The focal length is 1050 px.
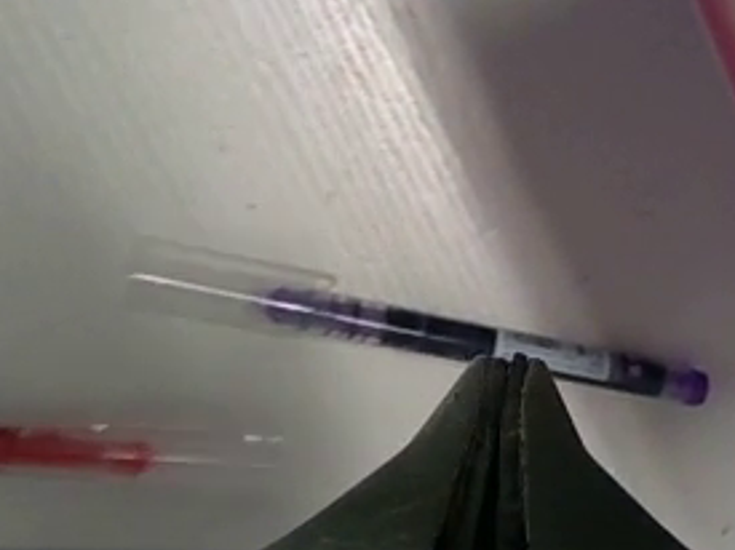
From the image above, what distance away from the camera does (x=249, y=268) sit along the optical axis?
0.801ft

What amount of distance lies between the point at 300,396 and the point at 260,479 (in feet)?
0.071

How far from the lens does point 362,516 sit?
3.55 inches

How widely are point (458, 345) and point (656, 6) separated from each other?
96mm

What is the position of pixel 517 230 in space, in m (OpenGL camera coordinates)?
(0.036, 0.011, -0.252)

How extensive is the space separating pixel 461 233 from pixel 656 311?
0.181 feet

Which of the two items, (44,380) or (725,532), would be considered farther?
(725,532)

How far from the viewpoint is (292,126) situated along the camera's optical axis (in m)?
0.242

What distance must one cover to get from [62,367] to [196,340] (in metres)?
0.028

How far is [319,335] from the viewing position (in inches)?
9.78

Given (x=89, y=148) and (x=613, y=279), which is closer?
(x=89, y=148)

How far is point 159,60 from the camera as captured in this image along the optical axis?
0.236 metres

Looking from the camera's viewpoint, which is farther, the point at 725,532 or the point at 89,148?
the point at 725,532

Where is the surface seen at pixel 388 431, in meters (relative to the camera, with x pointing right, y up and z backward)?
(0.006, -0.037, -0.255)

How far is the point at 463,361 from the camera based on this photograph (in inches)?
9.89

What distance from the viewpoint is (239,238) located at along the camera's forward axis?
0.244m

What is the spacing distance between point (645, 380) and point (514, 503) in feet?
0.564

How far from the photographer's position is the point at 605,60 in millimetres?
248

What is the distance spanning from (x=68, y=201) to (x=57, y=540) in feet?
0.249

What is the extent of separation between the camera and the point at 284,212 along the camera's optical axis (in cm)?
24.4

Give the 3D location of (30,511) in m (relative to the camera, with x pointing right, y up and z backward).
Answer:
(-0.073, -0.052, -0.247)
